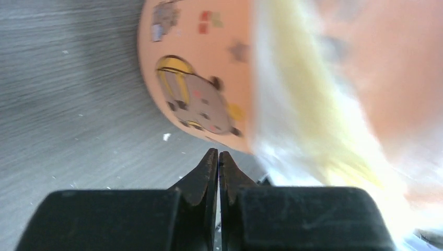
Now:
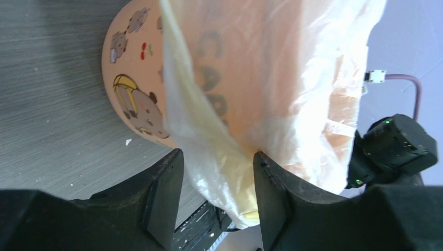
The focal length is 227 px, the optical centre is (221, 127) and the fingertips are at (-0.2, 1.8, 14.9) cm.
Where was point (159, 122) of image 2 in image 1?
[220, 115]
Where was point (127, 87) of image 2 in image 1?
[177, 72]
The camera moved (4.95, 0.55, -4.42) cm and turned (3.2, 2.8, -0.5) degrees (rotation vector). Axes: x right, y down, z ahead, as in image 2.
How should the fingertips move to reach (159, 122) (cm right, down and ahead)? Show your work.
In image 1: (220, 115)
Lens distortion: small
Without the rotation = (220, 115) rotated by (-3.2, -2.8, 0.5) degrees = (209, 128)
Shift in x = 209 - 159 = 50 px
Pixels from centre = 209 - 221 = -12 px
Depth = (focal length * move right - pixels from centre * move ahead) / shift = (227 * 4.95 - (-12) * (-4.42)) / 50 = (1123.65 - 53.04) / 50 = 1070.61 / 50 = 21.4 cm
Right of the camera = (x - centre x) * depth / focal length = (159 - 221) * 21.4 / 227 = -5.8 cm
Down from the camera = (y - centre y) * depth / focal length = (122 - 127) * 21.4 / 227 = -0.5 cm
Offset = (right, down, depth) - fingertips = (-5.8, -0.5, 21.4) - (-0.2, 1.8, 14.9) = (-5.6, -2.3, 6.5) cm
Would the fingertips close on that exact spot? no
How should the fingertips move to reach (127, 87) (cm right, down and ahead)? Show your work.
In image 1: (177, 72)
Lens distortion: small
Without the rotation = (177, 72) rotated by (-3.2, -2.8, 0.5) degrees = (166, 84)
Shift in x = 166 - 127 = 39 px
Pixels from centre = 166 - 221 = -55 px
Depth = (focal length * move right - pixels from centre * move ahead) / shift = (227 * 4.95 - (-55) * (-4.42)) / 39 = (1123.65 - 243.1) / 39 = 880.55 / 39 = 22.6 cm
Right of the camera = (x - centre x) * depth / focal length = (127 - 221) * 22.6 / 227 = -9.4 cm
Down from the camera = (y - centre y) * depth / focal length = (87 - 127) * 22.6 / 227 = -4.0 cm
Offset = (right, down, depth) - fingertips = (-9.4, -4.0, 22.6) - (-0.2, 1.8, 14.9) = (-9.2, -5.8, 7.7) cm
Would the fingertips close on that exact spot? no
